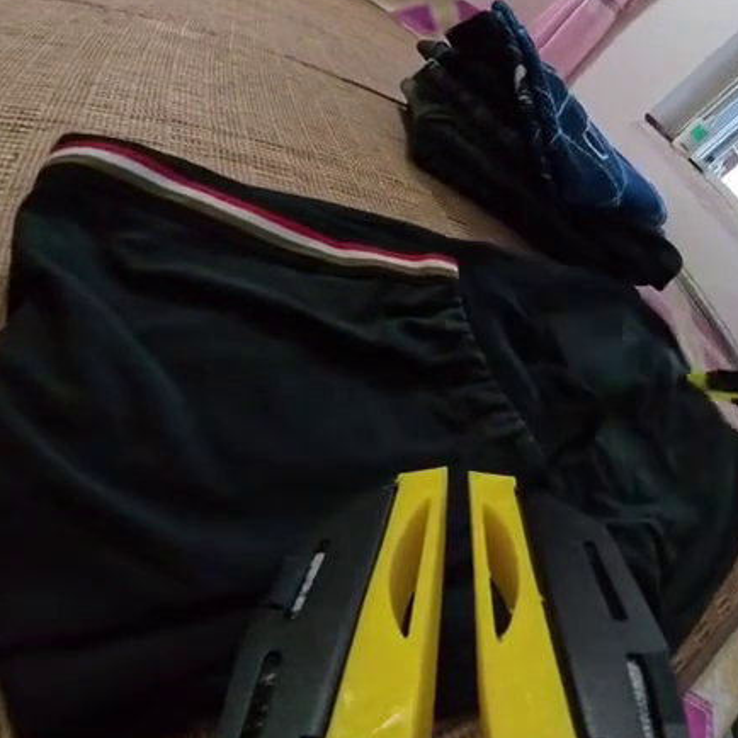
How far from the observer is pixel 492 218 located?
1.842 ft

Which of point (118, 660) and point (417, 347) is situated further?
point (417, 347)

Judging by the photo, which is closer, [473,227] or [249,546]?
[249,546]

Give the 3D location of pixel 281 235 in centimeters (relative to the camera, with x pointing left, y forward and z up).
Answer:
(5.5, 29.6, 8.2)

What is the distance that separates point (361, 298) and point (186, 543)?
181 mm

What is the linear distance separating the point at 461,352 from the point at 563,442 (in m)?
0.099

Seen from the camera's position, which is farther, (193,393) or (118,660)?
(193,393)

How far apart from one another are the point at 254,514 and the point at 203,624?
0.159 ft

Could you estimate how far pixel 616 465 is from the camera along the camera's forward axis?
1.076 feet

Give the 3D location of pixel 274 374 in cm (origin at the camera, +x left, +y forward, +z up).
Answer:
(4.5, 23.3, -0.2)

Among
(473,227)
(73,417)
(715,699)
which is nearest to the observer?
(73,417)

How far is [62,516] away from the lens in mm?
145

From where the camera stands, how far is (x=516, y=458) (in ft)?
0.893

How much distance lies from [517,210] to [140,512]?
53.1 centimetres

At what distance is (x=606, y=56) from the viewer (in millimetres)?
1563

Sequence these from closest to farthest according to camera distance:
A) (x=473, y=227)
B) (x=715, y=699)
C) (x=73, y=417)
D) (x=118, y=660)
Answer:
(x=118, y=660), (x=73, y=417), (x=715, y=699), (x=473, y=227)

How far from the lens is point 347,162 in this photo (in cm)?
46.8

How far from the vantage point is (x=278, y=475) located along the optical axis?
201mm

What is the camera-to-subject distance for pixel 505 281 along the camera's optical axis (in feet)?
1.339

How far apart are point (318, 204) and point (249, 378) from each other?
17.3 cm

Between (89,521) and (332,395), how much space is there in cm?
12.8

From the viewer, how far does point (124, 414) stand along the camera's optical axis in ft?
0.596

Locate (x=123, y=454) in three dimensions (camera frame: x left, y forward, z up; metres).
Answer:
(0.094, 0.171, -0.028)
